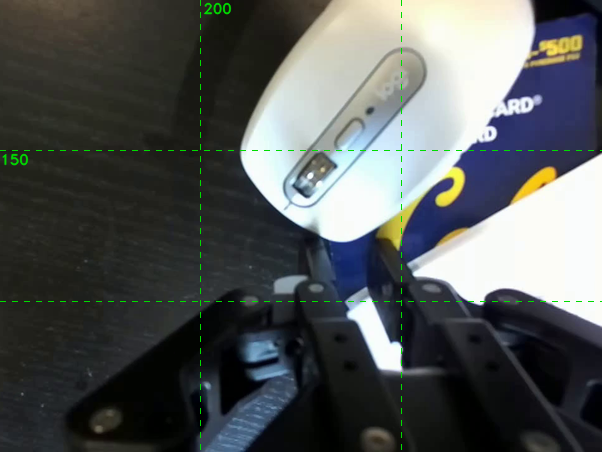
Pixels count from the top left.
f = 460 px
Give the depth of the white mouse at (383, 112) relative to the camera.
5.3 inches.
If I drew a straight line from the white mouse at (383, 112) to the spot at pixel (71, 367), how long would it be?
6.6 inches.
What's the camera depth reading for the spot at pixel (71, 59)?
6.5 inches.
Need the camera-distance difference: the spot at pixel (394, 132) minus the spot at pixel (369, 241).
-1.6 inches.
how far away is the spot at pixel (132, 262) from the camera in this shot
7.2 inches.
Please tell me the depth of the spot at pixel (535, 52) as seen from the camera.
6.3 inches.
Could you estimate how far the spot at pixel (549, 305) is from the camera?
4.9 inches.
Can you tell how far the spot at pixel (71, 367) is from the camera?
7.6 inches.
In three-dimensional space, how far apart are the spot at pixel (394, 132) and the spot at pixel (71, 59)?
4.8 inches.
